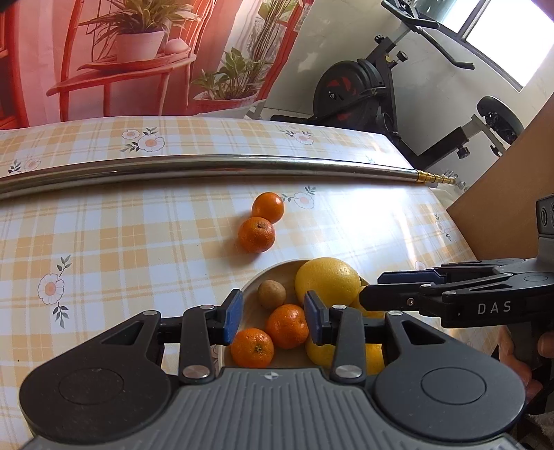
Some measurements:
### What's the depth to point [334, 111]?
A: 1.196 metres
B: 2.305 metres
A

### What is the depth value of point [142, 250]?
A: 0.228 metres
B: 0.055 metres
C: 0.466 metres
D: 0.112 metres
A

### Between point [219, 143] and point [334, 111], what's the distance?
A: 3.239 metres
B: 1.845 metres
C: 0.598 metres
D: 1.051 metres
D

